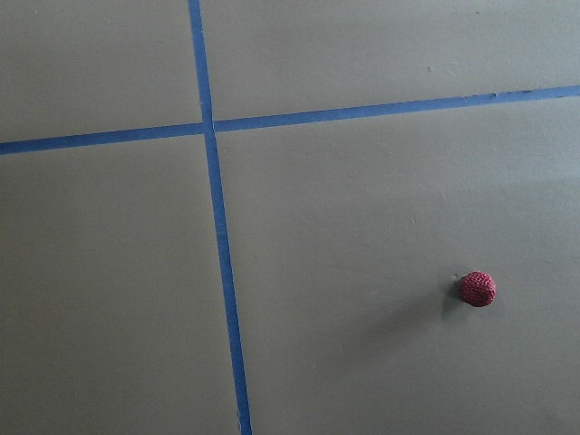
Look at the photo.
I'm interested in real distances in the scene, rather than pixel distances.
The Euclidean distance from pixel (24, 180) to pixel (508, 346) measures 44.9 centimeters.
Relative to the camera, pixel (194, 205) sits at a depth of 36.2 centimeters.
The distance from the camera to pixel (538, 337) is 38.9 centimeters.
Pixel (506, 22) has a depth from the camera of 39.2 centimeters.
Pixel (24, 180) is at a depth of 34.9 centimeters.
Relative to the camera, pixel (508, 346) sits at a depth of 38.6 centimeters.
